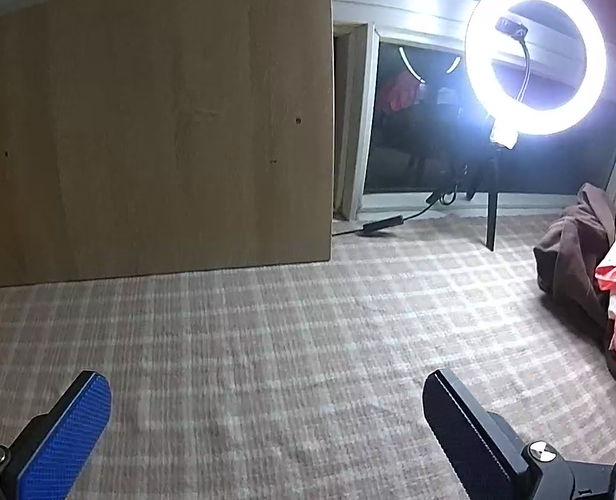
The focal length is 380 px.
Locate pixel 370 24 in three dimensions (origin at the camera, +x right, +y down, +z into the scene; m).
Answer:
(0.096, -0.319, 0.465)

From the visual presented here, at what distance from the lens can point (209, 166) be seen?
454 millimetres

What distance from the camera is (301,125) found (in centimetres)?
45.7

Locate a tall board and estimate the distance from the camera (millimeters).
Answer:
(151,128), 413 millimeters

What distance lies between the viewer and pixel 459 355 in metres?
0.389

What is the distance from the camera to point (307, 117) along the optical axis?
17.88 inches

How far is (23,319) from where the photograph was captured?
0.373m

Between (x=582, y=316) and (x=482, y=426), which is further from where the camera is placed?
(x=582, y=316)

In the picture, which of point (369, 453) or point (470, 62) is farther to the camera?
point (470, 62)

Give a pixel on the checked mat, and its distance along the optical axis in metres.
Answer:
(259,337), 0.397 metres

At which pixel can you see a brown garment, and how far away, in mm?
[568,250], 440 mm

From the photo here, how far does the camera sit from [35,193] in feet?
1.322

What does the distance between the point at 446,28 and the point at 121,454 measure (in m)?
0.675

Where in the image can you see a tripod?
(491, 198)

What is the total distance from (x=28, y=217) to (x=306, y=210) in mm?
388

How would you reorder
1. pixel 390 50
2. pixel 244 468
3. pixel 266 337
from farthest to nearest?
pixel 390 50 > pixel 266 337 > pixel 244 468

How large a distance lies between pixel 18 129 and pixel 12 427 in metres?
0.358

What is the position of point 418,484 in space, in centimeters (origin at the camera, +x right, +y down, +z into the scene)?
(9.9, 19.7, 26.7)

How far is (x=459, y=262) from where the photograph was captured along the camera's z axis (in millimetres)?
537

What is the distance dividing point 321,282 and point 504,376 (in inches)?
9.95

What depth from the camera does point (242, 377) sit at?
35.1 centimetres
